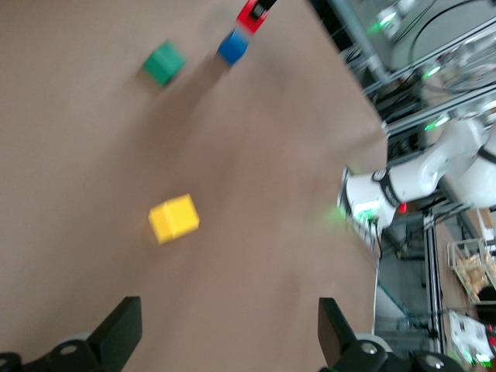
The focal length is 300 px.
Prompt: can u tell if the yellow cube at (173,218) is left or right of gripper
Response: From what I can see, left.

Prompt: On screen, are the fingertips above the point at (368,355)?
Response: Yes.

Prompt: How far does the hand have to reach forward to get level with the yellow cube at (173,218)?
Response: About 30 centimetres, forward only.

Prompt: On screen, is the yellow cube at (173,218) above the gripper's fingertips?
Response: Yes.

